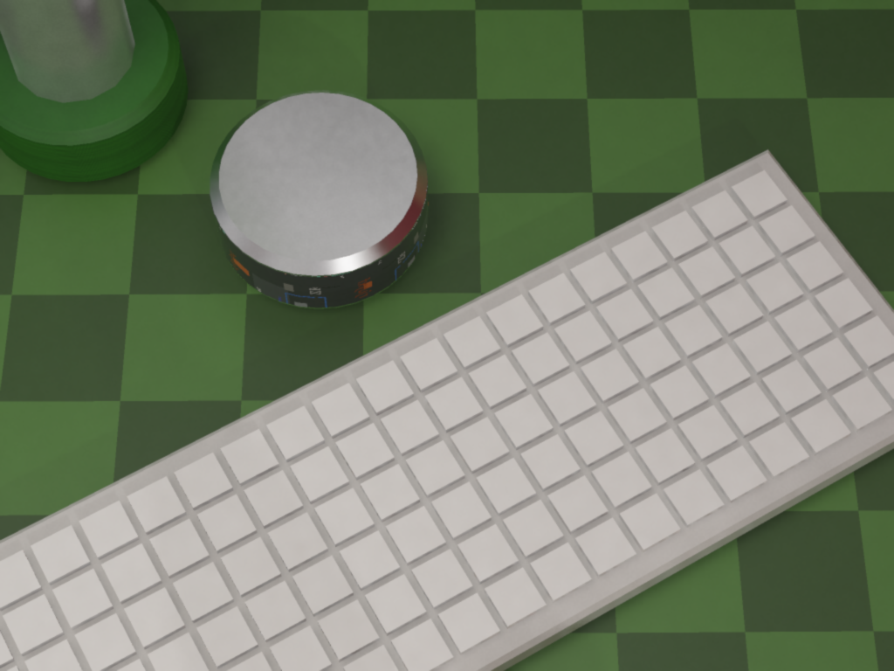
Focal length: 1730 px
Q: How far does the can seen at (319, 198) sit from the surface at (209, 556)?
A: Taking depth into account, the surface at (209, 556) and the can seen at (319, 198) are 14.4 centimetres apart.
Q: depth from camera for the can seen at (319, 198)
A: The z-distance from the camera to the can seen at (319, 198) is 66.5 centimetres.
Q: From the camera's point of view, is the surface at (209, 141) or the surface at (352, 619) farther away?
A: Ranking the surface at (352, 619) and the surface at (209, 141) by depth, the farther comes out as the surface at (209, 141).
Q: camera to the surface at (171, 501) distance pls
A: The image puts the surface at (171, 501) at a depth of 62.8 centimetres.
